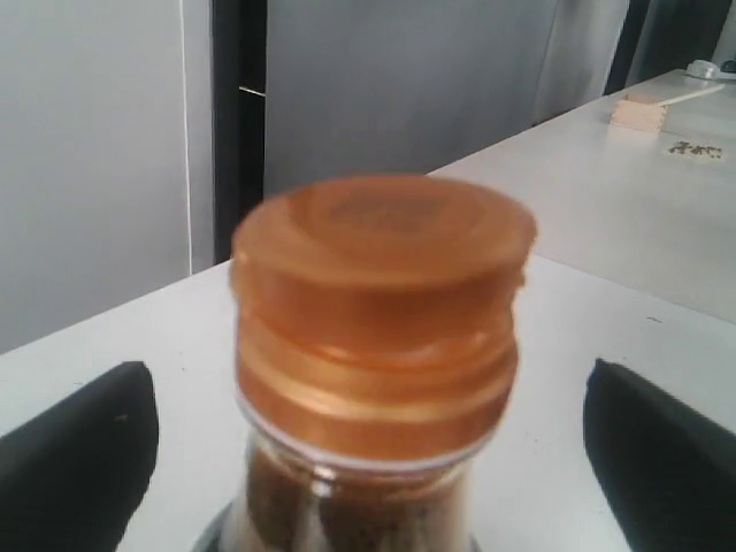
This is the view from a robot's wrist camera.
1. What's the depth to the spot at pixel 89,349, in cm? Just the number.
41.3
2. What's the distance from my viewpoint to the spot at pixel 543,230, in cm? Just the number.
69.6
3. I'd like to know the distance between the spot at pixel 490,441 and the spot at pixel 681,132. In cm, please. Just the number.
119.8
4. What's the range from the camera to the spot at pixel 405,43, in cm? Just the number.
118.9
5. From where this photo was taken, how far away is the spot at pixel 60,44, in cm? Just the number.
71.7
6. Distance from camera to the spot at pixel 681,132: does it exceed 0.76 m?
Yes
